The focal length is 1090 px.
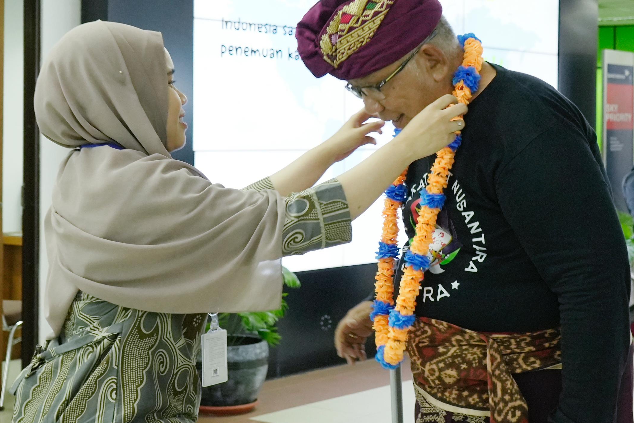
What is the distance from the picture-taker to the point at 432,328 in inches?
75.3

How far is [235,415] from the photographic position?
5.79 m

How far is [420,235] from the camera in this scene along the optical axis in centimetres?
191

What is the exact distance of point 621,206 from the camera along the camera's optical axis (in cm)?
971

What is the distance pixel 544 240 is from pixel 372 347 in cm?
76

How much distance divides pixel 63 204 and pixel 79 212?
6 cm

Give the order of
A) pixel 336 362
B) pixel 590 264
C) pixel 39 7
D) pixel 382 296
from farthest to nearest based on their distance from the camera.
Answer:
pixel 336 362
pixel 39 7
pixel 382 296
pixel 590 264

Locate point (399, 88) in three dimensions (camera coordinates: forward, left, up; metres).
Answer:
(1.89, -0.14, 0.21)

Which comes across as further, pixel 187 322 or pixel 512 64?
pixel 512 64

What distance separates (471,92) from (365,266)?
5.44 meters

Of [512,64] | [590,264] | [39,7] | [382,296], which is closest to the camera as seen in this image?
[590,264]

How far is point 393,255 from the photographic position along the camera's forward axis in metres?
2.13

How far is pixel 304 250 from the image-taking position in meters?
1.78

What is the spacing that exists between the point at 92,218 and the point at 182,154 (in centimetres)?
428

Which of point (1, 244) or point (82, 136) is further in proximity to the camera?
point (1, 244)

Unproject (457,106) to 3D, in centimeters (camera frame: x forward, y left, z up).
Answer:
(178, -23, 17)

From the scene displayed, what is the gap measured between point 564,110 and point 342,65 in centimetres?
39

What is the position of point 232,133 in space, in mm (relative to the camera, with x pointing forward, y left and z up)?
(6342, 484, 451)

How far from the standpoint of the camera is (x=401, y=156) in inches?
69.7

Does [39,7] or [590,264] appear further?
[39,7]

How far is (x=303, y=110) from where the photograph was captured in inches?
267

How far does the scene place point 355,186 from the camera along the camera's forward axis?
1804mm

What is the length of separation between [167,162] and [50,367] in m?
0.38
